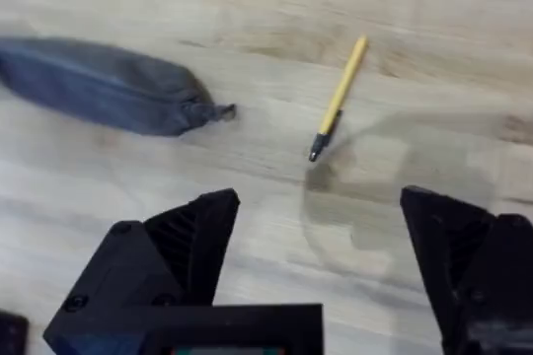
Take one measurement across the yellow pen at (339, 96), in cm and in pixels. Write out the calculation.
Actual size ≈ 14.3 cm
Edge pixels: (313, 161), (365, 36)
Size in the image = √((365 − 313)² + (161 − 36)²) = 135 px
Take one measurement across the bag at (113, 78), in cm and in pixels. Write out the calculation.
Actual size ≈ 8.3 cm
Edge pixels: (102, 123), (122, 48)
Size in the image = √((122 − 102)² + (123 − 48)²) = 78 px
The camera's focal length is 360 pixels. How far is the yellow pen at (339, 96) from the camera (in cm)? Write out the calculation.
Depth = focal length × actual size ÷ size in the image = 360 × 14.3 ÷ 135 = 38.1 cm
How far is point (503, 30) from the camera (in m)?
0.369
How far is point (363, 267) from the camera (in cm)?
40.5
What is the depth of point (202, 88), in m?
0.411
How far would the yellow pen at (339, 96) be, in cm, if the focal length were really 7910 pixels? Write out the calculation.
Depth = focal length × actual size ÷ size in the image = 7910 × 14.3 ÷ 135 = 837.9 cm
